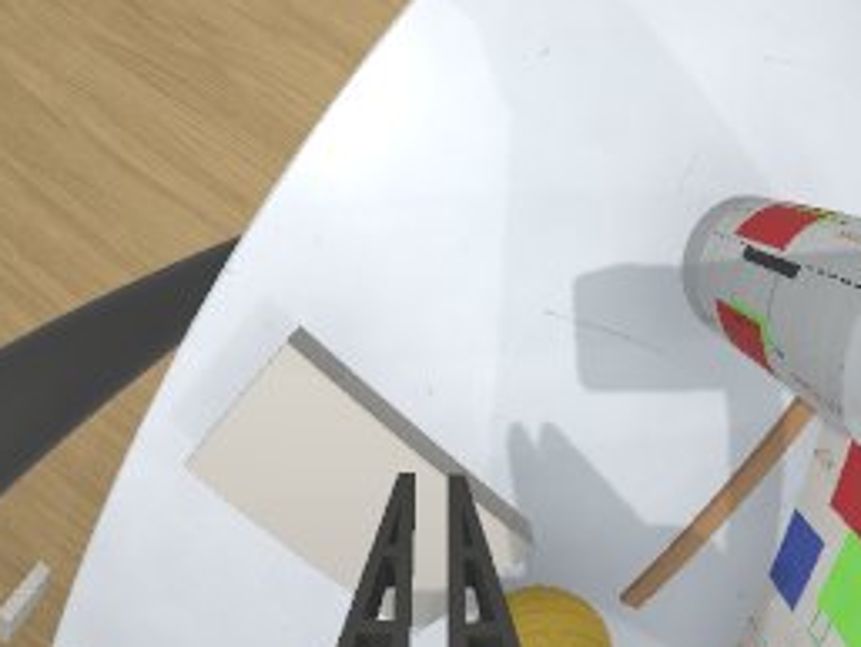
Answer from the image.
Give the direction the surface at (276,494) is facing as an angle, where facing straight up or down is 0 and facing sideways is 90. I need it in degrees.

0

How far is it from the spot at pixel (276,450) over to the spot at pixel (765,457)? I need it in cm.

20.7

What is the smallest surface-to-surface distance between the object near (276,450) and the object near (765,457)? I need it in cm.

6.8

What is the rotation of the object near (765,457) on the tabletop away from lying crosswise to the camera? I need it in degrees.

58

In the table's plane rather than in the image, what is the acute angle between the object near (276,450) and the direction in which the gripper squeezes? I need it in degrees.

43

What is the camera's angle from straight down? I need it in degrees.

16

